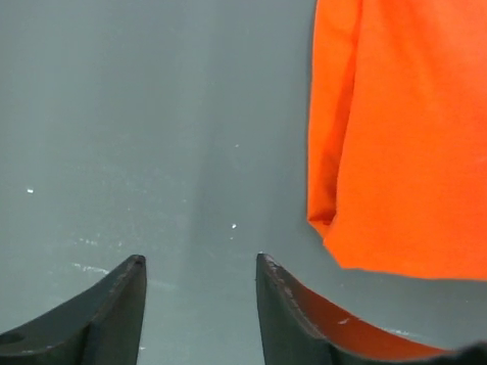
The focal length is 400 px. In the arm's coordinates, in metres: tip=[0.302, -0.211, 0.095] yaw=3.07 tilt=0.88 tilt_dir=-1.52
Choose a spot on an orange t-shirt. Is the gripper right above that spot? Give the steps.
Orange t-shirt: pixel (417, 121)
Going straight down, the gripper lands at: (222, 247)
Gap right in the image ≈ 0.097 m
Gap up in the image ≈ 0.063 m
Image right, in the arm's axes = (cos(yaw), sin(yaw)) = (cos(3.07), sin(3.07)) = (-0.997, 0.072)
Image up, in the arm's axes = (-sin(yaw), cos(yaw)) = (-0.072, -0.997)
Move = gap right × image right + gap up × image up = 0.097 × (-0.997, 0.072) + 0.063 × (-0.072, -0.997) = (-0.101, -0.056) m
Target = tip + move = (0.302, -0.211) + (-0.101, -0.056) = (0.201, -0.267) m
Distance to move = √((-0.101)² + (-0.056)²) = 0.115 m
Lined up (within 0.02 m)? 0.115 ≥ 0.02, so no
